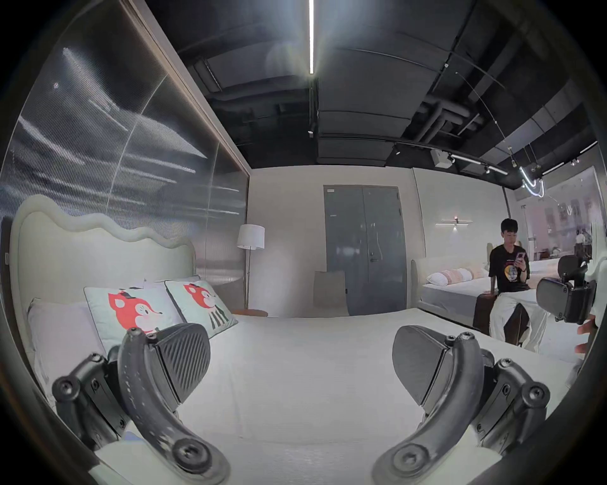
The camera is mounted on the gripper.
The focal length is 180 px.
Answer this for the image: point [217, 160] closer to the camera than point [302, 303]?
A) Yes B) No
A) Yes
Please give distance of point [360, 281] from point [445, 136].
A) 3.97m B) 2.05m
A) 3.97m
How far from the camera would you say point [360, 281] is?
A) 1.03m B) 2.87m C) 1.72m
B) 2.87m
